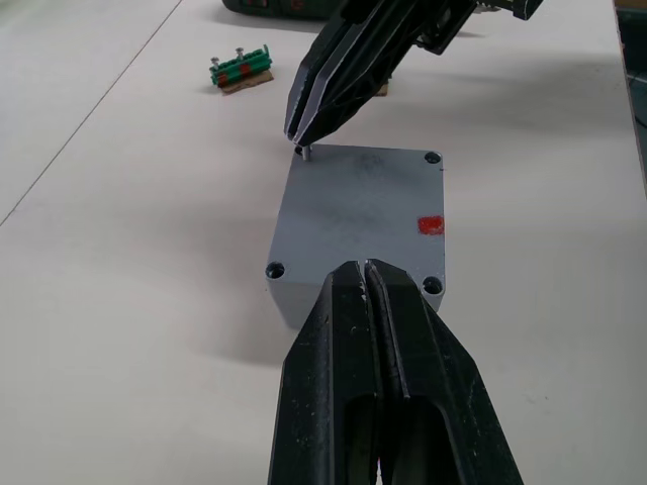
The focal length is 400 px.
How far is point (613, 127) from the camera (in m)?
0.262
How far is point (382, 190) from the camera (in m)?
0.170
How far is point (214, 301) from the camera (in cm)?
21.8
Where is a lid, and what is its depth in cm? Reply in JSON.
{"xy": [364, 216], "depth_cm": 16.5}
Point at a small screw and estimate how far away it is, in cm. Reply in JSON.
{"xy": [304, 155], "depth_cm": 17.9}
